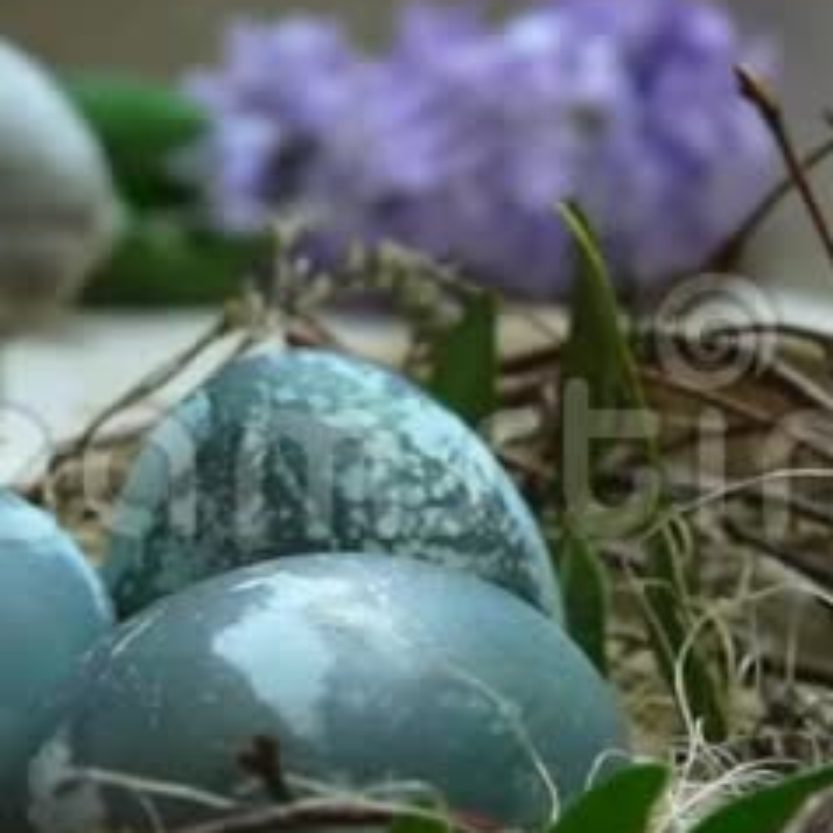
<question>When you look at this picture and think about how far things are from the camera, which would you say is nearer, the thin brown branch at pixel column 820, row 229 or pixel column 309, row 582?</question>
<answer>Pixel column 309, row 582.</answer>
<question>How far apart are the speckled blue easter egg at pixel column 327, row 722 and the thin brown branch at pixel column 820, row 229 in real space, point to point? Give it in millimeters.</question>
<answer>93 mm.</answer>
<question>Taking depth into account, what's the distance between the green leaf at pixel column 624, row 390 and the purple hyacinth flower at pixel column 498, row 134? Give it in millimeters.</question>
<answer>335 mm.</answer>
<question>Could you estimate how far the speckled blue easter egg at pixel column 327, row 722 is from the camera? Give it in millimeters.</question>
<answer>325 mm.</answer>
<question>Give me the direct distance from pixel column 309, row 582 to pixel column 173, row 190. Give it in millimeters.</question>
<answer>432 mm.</answer>
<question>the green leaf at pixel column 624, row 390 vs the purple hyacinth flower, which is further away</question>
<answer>The purple hyacinth flower.</answer>
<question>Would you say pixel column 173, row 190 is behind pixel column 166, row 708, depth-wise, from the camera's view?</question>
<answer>Yes.</answer>
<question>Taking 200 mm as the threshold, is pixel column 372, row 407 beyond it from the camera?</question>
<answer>Yes.</answer>
